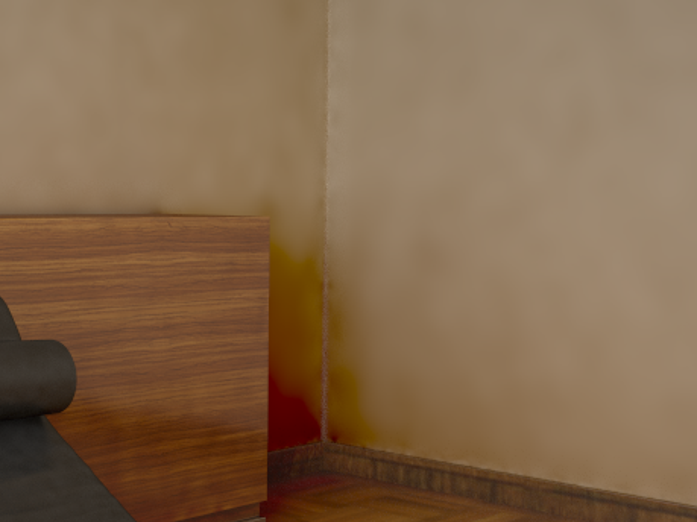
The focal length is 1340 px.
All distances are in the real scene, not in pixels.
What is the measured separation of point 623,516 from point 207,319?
54.2 inches

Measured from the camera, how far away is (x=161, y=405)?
3.51m

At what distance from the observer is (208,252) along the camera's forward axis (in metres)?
3.63

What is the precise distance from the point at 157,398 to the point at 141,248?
400 mm

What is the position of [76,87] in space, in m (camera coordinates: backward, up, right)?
(-3.80, 0.50, -0.78)

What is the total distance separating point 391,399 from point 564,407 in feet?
2.11

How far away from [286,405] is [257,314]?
2.83 feet

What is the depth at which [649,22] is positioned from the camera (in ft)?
12.9

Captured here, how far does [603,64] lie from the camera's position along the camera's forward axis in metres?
4.04

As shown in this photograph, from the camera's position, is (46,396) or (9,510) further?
(46,396)

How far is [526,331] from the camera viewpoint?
4233 millimetres

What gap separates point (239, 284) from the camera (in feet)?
12.2

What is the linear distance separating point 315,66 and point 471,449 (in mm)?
1395

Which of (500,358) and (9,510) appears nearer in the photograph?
(9,510)

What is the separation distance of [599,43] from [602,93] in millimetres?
149

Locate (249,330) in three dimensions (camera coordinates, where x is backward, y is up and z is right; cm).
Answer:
(-377, -19, -28)

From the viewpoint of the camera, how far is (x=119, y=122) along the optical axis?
155 inches

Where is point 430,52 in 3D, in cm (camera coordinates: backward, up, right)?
(-442, 68, 27)

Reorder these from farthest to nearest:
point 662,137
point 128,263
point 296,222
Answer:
point 296,222, point 662,137, point 128,263

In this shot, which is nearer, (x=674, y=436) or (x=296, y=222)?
(x=674, y=436)

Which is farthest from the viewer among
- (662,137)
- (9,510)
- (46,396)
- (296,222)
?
(296,222)

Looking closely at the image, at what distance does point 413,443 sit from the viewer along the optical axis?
451 cm

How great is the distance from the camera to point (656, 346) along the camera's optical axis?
3971mm
